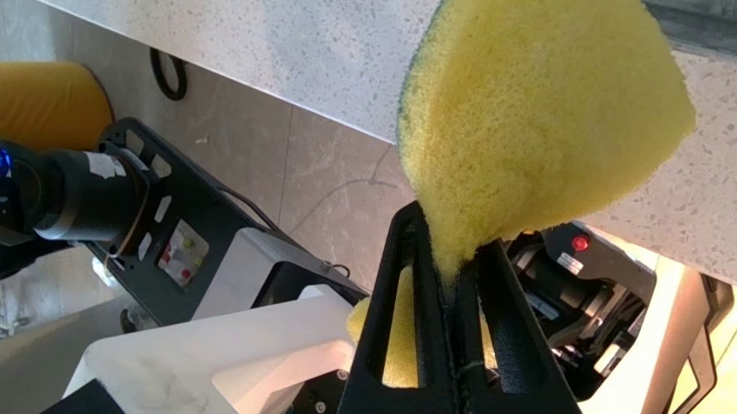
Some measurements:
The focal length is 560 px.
What's the distance from my viewpoint to the spot at pixel 59,40?
[A] 5.59 meters [B] 2.41 meters [C] 3.67 meters

B

Give the depth of the spot at pixel 88,53 relative to the camera.
[A] 0.27 meters [B] 1.11 meters [C] 2.28 meters [D] 0.54 meters

C

Which of these is closer to the viewer: the spot at pixel 709,138 or the spot at pixel 2,401?
[A] the spot at pixel 2,401 [B] the spot at pixel 709,138

B

At what distance from the camera does the spot at pixel 91,45 appear?
[A] 2.26 meters [B] 4.61 meters [C] 6.58 meters [D] 3.23 meters

A

What's the depth to the spot at pixel 90,79?
[A] 3.31 meters [B] 2.26 meters

B

